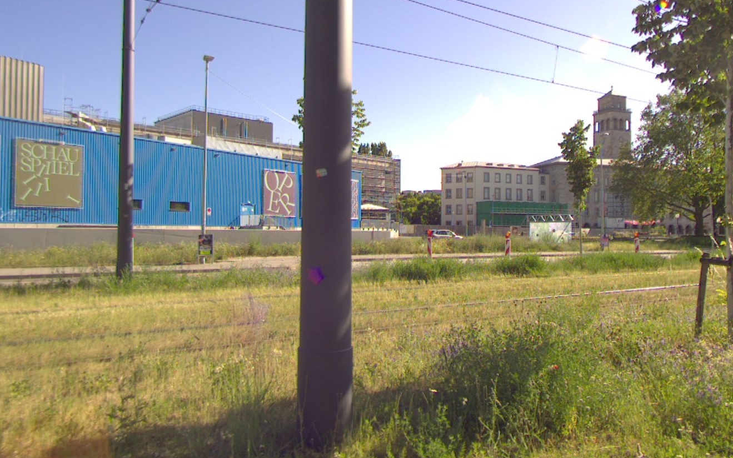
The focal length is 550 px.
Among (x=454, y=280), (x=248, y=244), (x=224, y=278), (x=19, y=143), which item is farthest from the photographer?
(x=19, y=143)

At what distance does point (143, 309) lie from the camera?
8740mm

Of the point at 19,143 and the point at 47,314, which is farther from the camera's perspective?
the point at 19,143

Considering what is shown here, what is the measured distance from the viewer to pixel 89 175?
4104 centimetres

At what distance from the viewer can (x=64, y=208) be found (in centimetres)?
3970

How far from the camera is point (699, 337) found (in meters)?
5.83

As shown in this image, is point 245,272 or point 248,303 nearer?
point 248,303

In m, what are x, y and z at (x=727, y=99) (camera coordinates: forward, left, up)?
(6.14, -4.18, 1.44)

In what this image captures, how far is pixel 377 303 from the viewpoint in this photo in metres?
10.4

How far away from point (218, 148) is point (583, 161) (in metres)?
36.3

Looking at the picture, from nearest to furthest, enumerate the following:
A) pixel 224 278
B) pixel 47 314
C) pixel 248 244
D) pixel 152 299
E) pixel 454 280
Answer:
pixel 47 314
pixel 152 299
pixel 224 278
pixel 454 280
pixel 248 244

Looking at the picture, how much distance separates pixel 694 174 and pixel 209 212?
3806 cm

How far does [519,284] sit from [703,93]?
766 centimetres

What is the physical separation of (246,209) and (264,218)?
2.39m

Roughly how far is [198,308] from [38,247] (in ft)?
65.3

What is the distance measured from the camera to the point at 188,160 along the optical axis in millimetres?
47691

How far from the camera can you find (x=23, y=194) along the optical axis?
3757 centimetres

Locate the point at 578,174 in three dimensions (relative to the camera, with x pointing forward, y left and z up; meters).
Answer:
(21.79, -8.58, 2.11)

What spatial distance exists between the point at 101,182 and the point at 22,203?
5.54 metres

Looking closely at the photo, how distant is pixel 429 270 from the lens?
15050 mm

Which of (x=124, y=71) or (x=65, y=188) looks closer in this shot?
(x=124, y=71)

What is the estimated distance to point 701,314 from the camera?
713cm

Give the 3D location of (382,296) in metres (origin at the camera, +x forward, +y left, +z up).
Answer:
(11.08, -0.33, -1.31)
